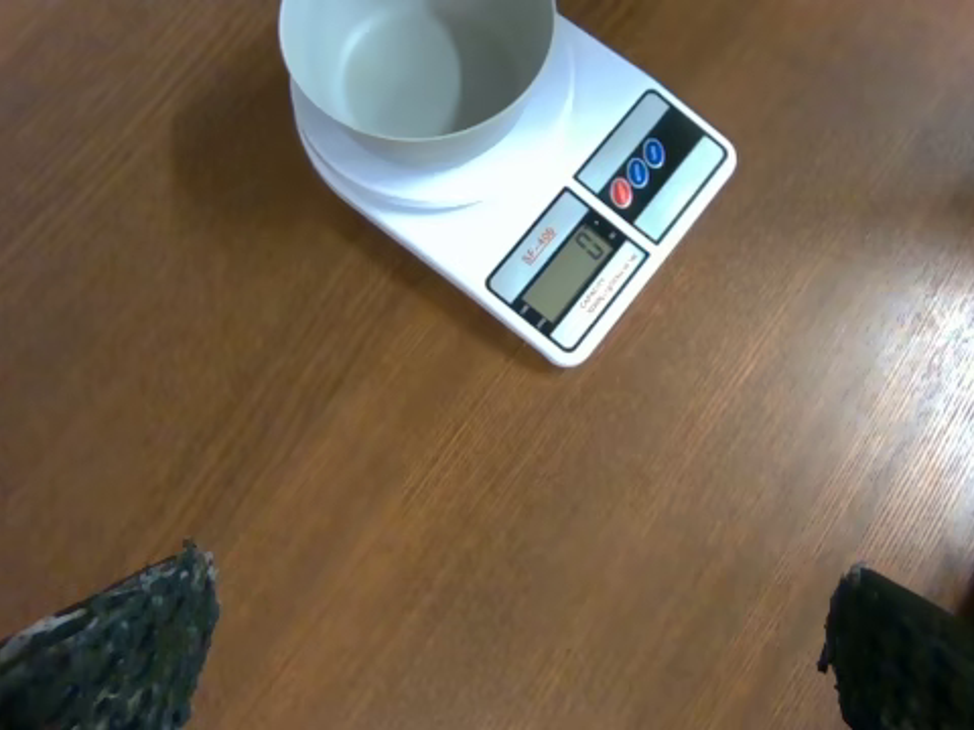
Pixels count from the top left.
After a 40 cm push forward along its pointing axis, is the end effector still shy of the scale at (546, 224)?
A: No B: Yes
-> A
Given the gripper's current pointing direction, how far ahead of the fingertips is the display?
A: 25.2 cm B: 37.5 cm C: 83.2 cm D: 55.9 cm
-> A
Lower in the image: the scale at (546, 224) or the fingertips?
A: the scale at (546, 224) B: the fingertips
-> B
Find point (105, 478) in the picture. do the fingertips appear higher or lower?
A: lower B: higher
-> A
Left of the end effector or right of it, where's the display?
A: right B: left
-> A
